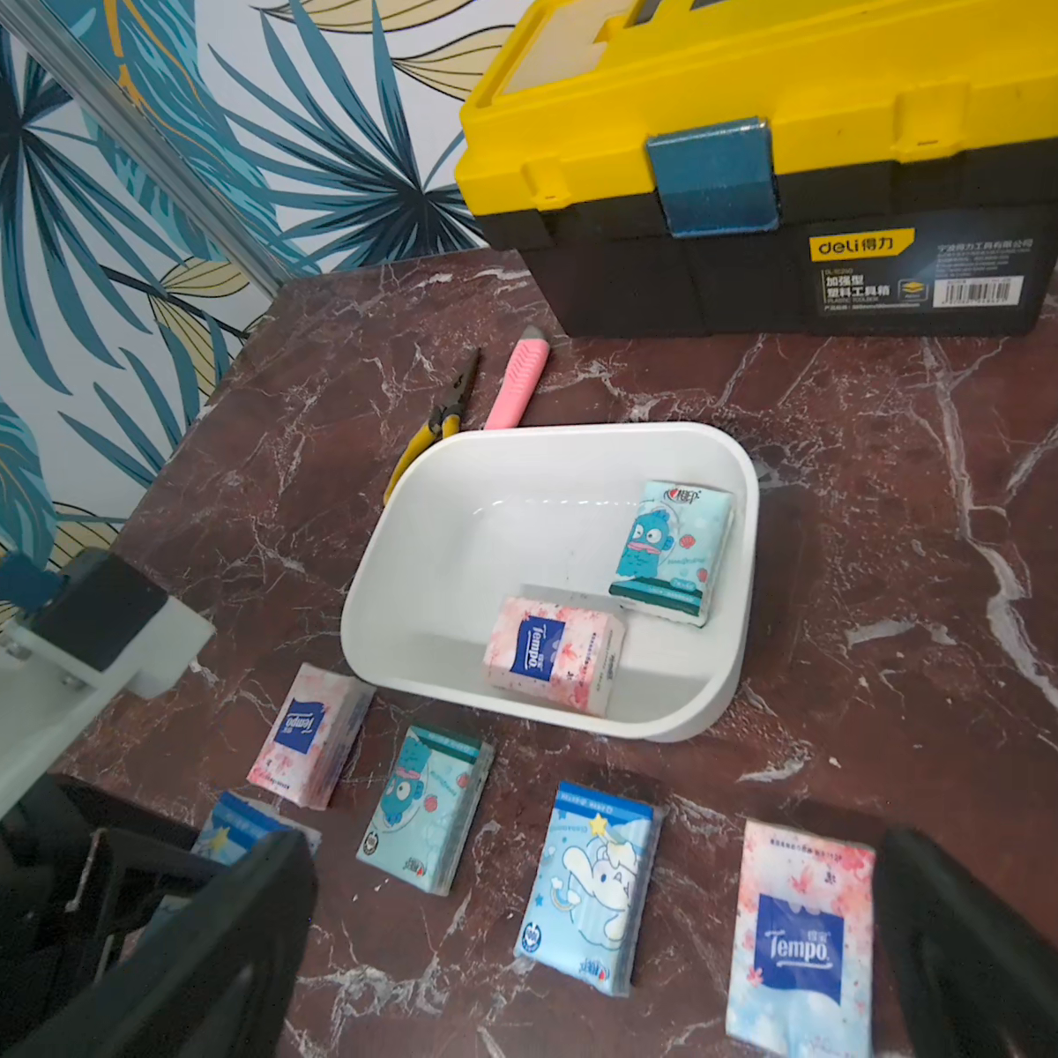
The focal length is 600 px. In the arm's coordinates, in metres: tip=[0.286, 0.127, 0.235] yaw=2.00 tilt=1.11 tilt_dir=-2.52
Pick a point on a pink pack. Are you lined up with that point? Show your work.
Pink pack: pixel (554, 653)
Spot straight below the gripper: (761, 930)
Error right in the image ≈ -0.096 m
Error up in the image ≈ 0.124 m
Image right, in the arm's axes = (cos(yaw), sin(yaw)) = (cos(2.00), sin(2.00)) = (-0.416, 0.909)
Image up, in the arm's axes = (-sin(yaw), cos(yaw)) = (-0.909, -0.416)
Move = error right * image right + error up * image up = -0.096 * (-0.416, 0.909) + 0.124 * (-0.909, -0.416) = (-0.073, -0.139) m
Goal = tip + move = (0.286, 0.127) + (-0.073, -0.139) = (0.213, -0.012) m
Distance to move = sqrt((-0.073)^2 + (-0.139)^2) = 0.157 m
Lined up (within 0.02 m)? 0.157 >= 0.02, so no
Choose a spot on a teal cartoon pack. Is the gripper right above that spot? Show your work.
Teal cartoon pack: pixel (668, 549)
Spot straight below the gripper: (761, 930)
Error right in the image ≈ -0.024 m
Error up in the image ≈ 0.171 m
Image right, in the arm's axes = (cos(yaw), sin(yaw)) = (cos(2.00), sin(2.00)) = (-0.416, 0.909)
Image up, in the arm's axes = (-sin(yaw), cos(yaw)) = (-0.909, -0.416)
Move = error right * image right + error up * image up = -0.024 * (-0.416, 0.909) + 0.171 * (-0.909, -0.416) = (-0.145, -0.093) m
Goal = tip + move = (0.286, 0.127) + (-0.145, -0.093) = (0.141, 0.034) m
Distance to move = sqrt((-0.145)^2 + (-0.093)^2) = 0.172 m
Lined up (within 0.02 m)? 0.172 >= 0.02, so no
